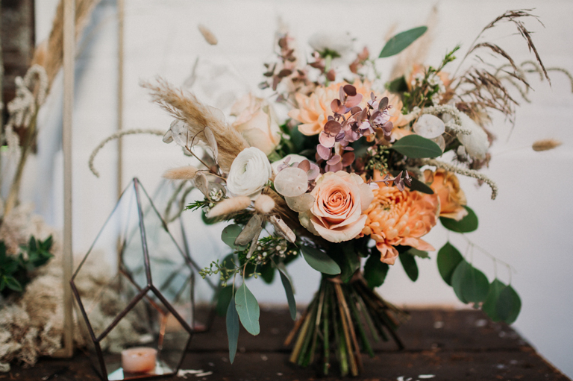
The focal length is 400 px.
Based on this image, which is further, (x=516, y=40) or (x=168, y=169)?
(x=516, y=40)

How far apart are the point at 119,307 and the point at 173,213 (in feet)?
0.69

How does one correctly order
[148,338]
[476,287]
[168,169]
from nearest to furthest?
1. [168,169]
2. [476,287]
3. [148,338]

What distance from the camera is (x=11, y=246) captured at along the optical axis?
844 millimetres

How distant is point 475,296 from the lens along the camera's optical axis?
64 centimetres

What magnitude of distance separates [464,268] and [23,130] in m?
0.93

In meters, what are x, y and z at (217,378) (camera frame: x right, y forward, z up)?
(-0.12, 0.70, -0.32)

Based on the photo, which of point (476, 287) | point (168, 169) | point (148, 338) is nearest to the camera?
point (168, 169)

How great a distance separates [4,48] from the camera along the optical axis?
99cm

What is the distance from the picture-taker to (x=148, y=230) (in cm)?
70

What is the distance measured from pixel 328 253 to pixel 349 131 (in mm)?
196

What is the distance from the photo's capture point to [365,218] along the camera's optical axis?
0.51 metres

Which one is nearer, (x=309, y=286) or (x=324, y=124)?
(x=324, y=124)

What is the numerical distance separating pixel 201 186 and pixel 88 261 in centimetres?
40

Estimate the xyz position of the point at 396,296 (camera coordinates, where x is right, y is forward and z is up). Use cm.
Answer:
(28, 100, -27)

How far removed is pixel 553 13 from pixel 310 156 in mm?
781

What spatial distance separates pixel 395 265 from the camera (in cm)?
97

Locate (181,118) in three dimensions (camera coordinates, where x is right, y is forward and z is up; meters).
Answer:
(-0.13, 0.50, 0.09)

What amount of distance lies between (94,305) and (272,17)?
73 centimetres

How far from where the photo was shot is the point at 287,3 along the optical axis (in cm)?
94

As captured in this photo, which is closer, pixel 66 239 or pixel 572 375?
pixel 66 239

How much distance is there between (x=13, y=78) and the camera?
1001mm

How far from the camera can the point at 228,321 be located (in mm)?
549
